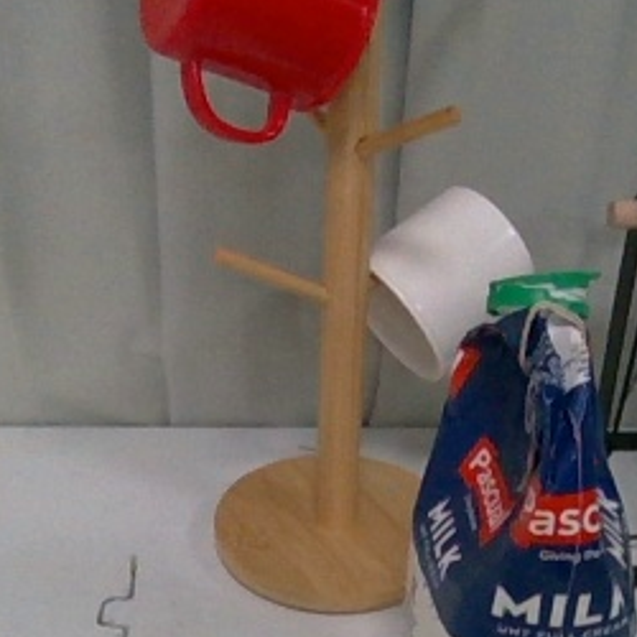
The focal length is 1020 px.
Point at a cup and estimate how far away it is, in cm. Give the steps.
Position in the image: (436, 266)
Edge pixels: (382, 343), (495, 208)
Span in the image = √((495 - 382)² + (343 - 208)²) = 176 px
Actual span ≈ 8.3 cm
Distance from the camera = focal length × actual span / span in the image = 1020 × 8.3 / 176 = 48.1 cm
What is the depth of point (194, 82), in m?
0.378
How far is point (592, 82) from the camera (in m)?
0.502
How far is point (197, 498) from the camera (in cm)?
57.8
